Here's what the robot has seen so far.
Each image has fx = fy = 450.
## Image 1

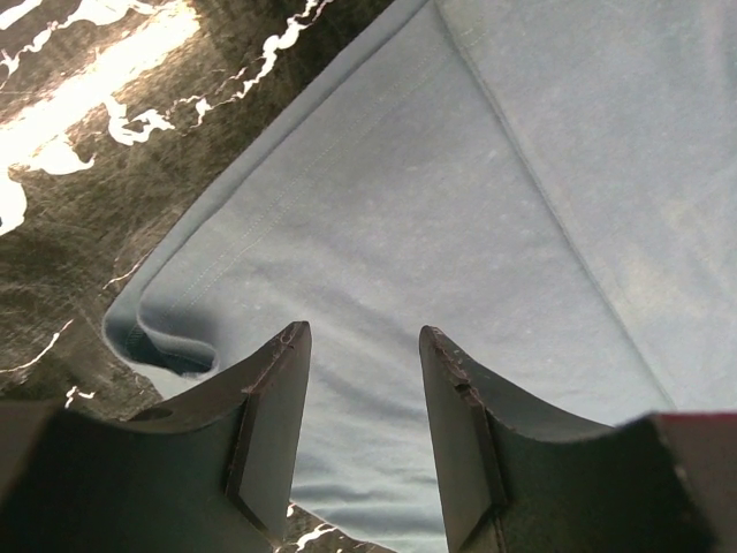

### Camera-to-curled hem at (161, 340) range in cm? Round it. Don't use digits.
twenty-one centimetres

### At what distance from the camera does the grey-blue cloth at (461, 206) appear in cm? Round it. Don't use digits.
twenty-three centimetres

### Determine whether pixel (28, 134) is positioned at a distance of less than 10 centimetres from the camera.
no

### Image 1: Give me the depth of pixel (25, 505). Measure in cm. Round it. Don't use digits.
three centimetres

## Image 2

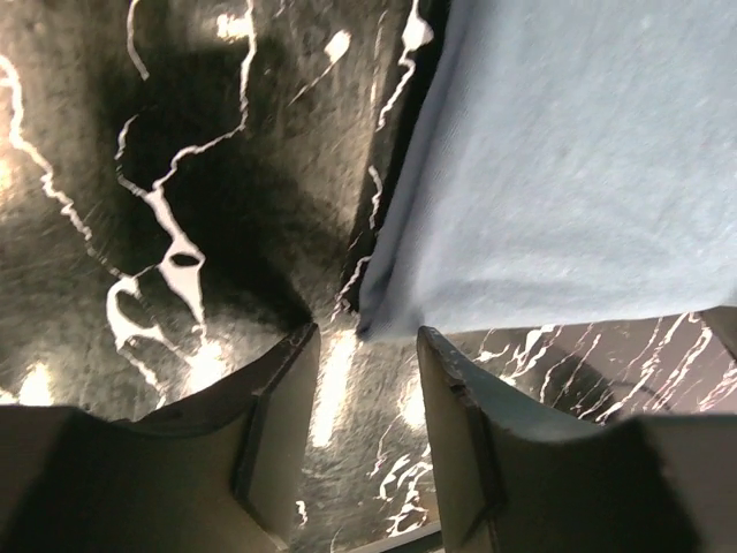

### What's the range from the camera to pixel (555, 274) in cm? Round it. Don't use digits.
seventeen centimetres

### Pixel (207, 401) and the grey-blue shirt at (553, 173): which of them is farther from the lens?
the grey-blue shirt at (553, 173)

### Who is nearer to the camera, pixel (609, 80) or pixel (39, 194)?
pixel (39, 194)

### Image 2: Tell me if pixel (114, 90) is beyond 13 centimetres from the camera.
no

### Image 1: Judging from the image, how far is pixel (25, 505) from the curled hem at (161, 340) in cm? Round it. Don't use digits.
nineteen centimetres

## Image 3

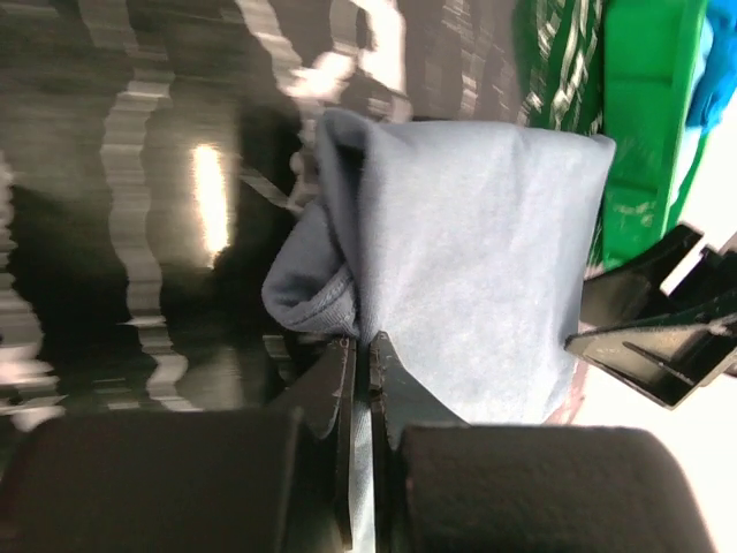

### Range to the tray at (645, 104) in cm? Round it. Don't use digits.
thirty-five centimetres

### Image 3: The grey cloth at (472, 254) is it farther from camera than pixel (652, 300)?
no

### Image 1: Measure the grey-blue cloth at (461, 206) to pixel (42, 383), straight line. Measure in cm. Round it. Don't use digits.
twenty-three centimetres

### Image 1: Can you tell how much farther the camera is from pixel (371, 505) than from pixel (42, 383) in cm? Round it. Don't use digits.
nine centimetres

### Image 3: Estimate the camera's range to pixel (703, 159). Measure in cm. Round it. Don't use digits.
sixty-two centimetres

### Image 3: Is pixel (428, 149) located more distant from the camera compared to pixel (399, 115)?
no

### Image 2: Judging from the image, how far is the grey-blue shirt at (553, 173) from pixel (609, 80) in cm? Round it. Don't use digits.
three centimetres

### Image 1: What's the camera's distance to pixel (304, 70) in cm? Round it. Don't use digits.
nineteen centimetres

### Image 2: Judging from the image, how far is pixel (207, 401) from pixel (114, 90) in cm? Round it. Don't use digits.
seven centimetres

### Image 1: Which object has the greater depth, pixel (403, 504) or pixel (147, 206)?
pixel (403, 504)

